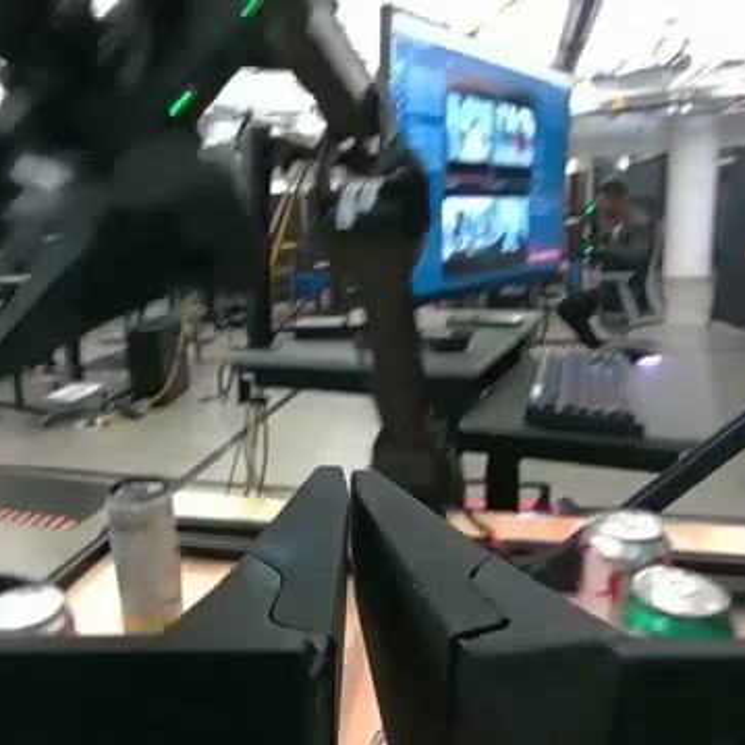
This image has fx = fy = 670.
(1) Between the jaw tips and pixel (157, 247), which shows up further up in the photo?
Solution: In the photo, pixel (157, 247) appears further up.
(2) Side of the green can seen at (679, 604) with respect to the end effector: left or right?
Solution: Confirmed: right.
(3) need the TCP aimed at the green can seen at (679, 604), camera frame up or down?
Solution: It's down.
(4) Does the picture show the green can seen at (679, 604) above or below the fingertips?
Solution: The green can seen at (679, 604) appears below the fingertips in the picture.
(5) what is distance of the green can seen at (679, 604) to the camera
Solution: Looks like 41.7 centimetres.
